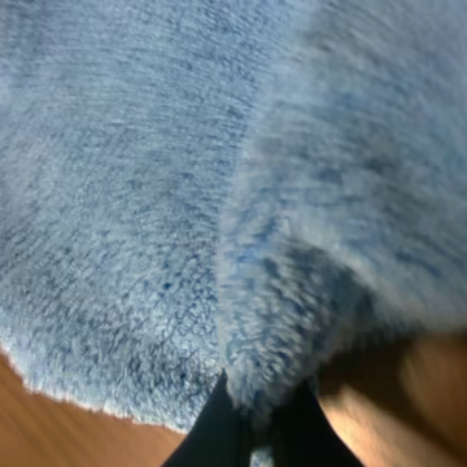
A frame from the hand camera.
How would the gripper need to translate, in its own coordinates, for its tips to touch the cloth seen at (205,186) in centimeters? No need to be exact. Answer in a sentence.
Go 1 cm to the left, 3 cm up and 4 cm forward.
